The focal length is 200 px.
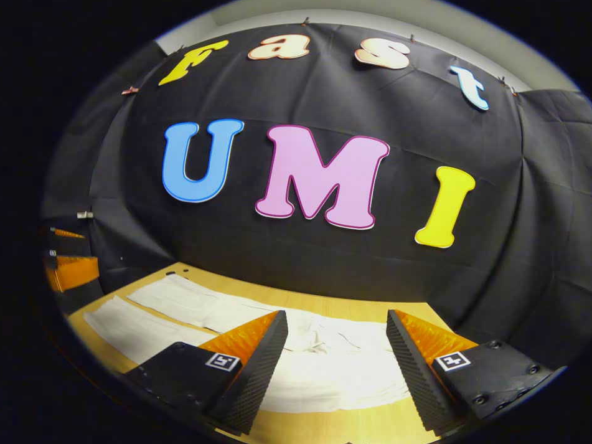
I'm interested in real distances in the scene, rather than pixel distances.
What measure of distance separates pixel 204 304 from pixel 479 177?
103.2 centimetres

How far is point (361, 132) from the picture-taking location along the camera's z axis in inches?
20.01

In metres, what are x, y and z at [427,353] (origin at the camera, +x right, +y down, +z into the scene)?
(0.062, 0.077, 0.063)

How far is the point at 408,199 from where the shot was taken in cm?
53.1

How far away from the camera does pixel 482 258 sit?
0.53m

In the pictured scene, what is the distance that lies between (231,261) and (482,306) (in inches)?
43.31

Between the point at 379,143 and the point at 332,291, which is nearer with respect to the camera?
the point at 379,143

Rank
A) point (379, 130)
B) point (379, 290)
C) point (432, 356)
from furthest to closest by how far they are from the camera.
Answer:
point (379, 290) → point (379, 130) → point (432, 356)

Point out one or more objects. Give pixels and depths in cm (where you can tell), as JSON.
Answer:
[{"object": "trousers", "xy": [182, 302], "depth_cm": 49.0}, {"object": "black cloth wall", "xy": [530, 246]}, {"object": "table", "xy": [319, 426]}]

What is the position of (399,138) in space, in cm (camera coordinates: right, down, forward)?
(30.2, -29.3, 49.4)

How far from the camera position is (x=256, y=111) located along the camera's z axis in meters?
0.54

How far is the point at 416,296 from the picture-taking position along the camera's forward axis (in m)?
0.62

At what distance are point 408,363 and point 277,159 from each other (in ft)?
1.91

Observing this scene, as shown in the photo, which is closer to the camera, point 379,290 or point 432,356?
point 432,356

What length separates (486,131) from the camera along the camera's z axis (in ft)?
1.36

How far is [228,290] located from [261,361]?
1.997ft

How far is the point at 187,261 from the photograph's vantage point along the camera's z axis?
71.4 centimetres

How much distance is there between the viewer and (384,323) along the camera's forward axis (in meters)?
0.50
